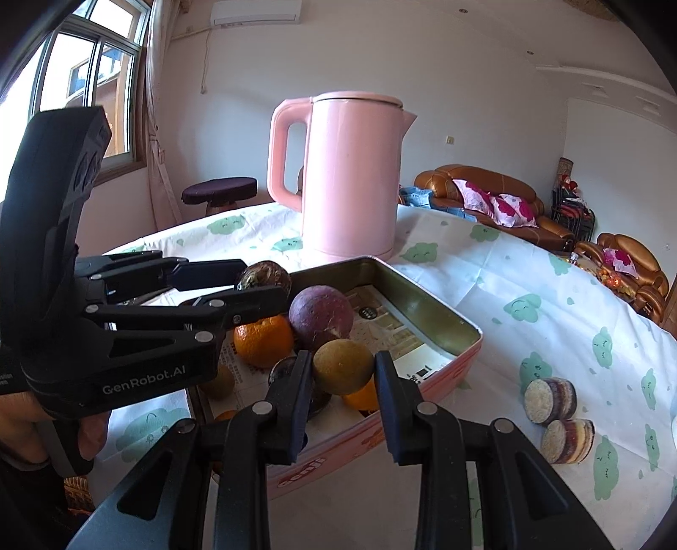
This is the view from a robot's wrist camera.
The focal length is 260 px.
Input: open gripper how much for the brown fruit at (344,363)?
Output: 2.6 cm
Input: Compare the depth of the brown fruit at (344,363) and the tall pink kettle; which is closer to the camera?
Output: The brown fruit
